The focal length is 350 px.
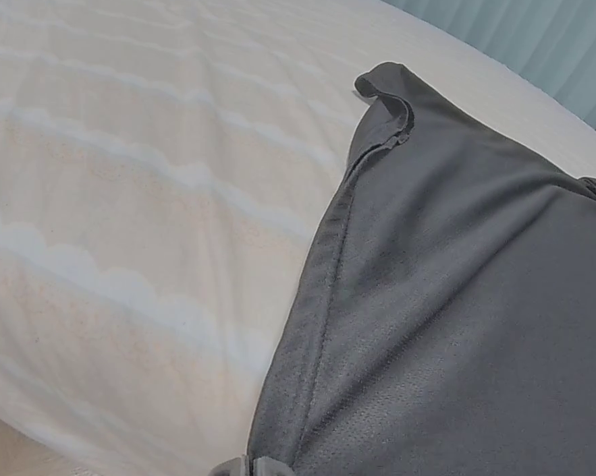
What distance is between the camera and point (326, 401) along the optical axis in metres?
0.119

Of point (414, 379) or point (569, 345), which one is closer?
point (414, 379)

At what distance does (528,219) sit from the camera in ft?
0.887

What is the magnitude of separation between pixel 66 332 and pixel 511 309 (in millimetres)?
230

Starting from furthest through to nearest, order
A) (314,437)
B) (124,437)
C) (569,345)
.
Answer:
1. (569,345)
2. (124,437)
3. (314,437)

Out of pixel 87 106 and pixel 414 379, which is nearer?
pixel 414 379

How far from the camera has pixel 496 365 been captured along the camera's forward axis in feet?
0.510

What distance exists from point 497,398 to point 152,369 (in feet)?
0.510

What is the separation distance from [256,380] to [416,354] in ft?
0.236

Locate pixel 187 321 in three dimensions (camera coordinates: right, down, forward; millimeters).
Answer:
(-43, 33, 130)

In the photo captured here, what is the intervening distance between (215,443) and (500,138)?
44.4cm

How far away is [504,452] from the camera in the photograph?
0.127 metres

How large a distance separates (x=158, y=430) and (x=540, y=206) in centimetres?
34.7

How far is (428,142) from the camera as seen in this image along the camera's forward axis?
0.989 ft

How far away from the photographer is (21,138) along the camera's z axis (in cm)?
15.9

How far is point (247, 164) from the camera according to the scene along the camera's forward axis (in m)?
0.203

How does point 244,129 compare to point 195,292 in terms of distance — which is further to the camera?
point 244,129

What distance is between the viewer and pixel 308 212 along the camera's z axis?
19.3 centimetres

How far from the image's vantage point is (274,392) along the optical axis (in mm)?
115

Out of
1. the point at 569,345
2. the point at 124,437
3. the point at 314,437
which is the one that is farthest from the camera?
the point at 569,345

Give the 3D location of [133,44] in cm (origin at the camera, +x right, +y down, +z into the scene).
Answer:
(-14.1, -18.0, 27.6)

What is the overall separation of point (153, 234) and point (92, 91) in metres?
0.138

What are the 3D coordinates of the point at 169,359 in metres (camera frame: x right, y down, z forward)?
(-0.049, 0.046, 0.123)
